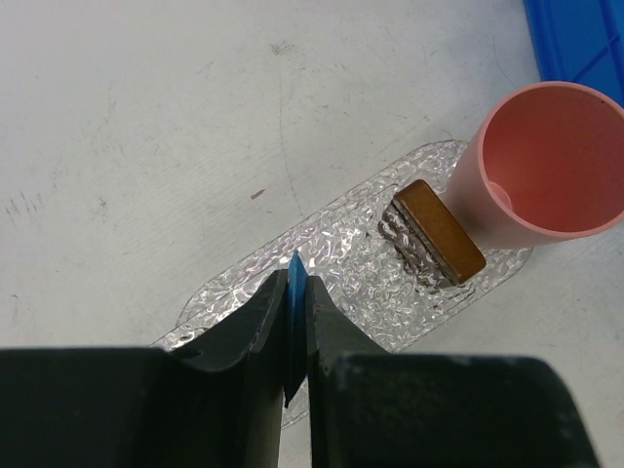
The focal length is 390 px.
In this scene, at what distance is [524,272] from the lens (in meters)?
0.277

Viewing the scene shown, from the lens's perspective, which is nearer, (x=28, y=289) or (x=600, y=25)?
(x=600, y=25)

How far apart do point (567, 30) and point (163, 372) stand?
34.6 cm

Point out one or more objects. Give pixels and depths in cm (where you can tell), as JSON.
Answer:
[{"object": "light blue toothpaste", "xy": [294, 265]}, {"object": "pink cup", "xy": [546, 166], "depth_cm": 23.4}, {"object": "table", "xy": [147, 147], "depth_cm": 31.1}, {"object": "tray", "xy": [331, 248], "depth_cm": 28.6}, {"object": "brown block", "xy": [439, 231], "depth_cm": 20.2}]

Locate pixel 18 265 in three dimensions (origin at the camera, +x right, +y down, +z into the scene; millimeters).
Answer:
(-229, 21, 297)

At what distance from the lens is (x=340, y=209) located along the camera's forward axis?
292mm

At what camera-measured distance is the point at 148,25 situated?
0.333m

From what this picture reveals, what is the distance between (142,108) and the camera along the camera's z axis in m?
0.318

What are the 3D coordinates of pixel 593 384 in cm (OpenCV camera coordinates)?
(19.5, 10.0, 26.0)

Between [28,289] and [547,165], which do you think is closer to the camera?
[547,165]

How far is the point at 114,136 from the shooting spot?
0.314m

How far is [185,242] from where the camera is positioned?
11.57 inches

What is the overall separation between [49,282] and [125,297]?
0.063m

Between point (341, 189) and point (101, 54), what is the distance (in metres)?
0.242

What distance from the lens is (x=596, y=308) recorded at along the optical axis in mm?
270

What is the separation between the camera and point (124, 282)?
0.290m

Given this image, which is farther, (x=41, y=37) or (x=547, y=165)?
(x=41, y=37)

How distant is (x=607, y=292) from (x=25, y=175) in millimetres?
458
